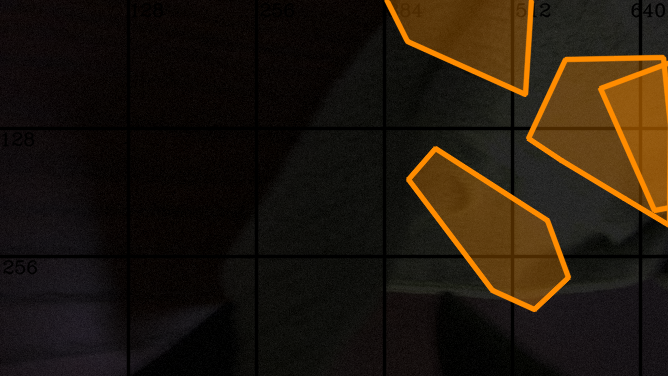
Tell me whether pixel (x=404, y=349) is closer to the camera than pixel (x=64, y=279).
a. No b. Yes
a
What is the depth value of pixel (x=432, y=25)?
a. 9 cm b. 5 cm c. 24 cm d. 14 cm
a
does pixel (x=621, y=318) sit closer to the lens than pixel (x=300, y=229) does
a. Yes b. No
b
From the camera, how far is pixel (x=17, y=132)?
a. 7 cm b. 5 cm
a
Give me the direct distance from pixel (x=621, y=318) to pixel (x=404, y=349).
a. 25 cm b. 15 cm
b
